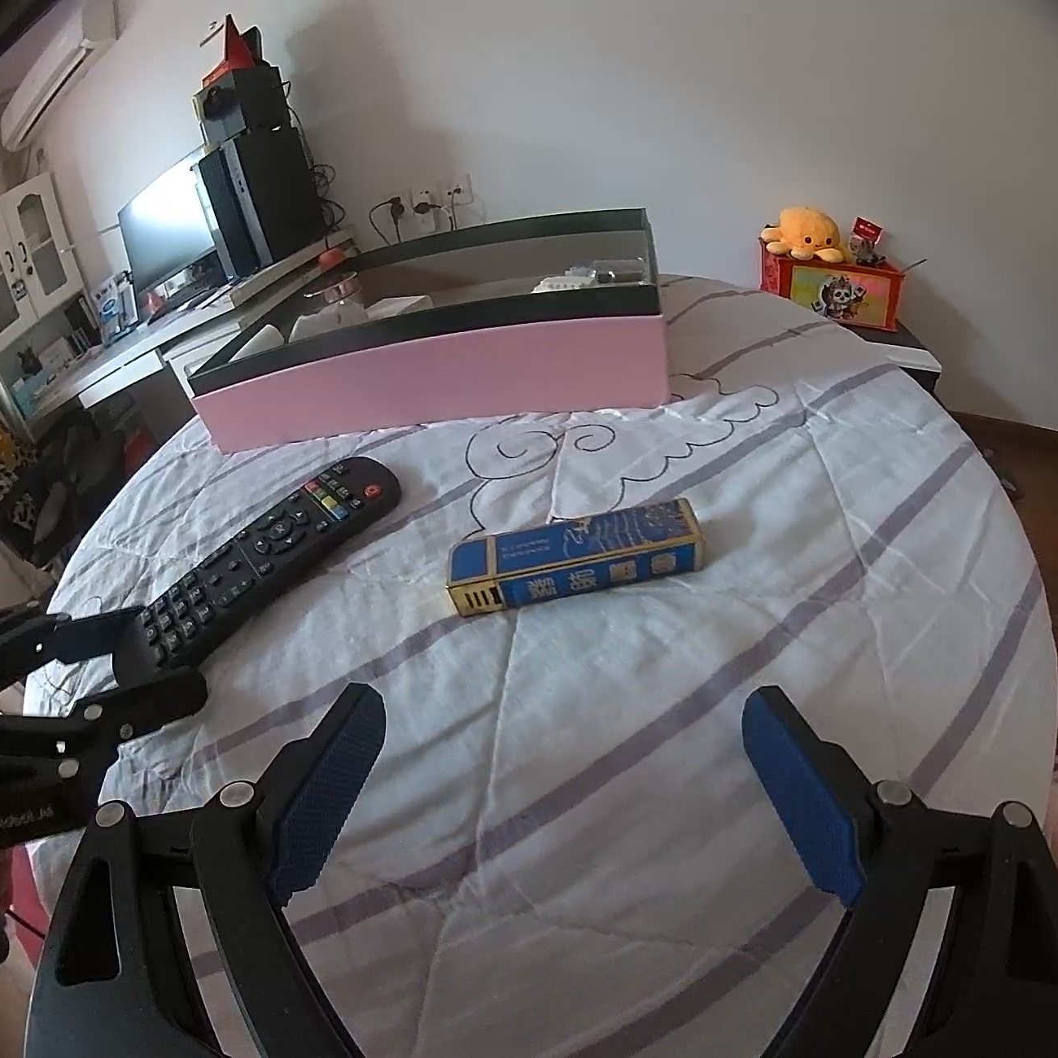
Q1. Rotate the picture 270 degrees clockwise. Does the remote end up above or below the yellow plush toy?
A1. Below.

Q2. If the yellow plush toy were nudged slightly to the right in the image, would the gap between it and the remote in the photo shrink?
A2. No.

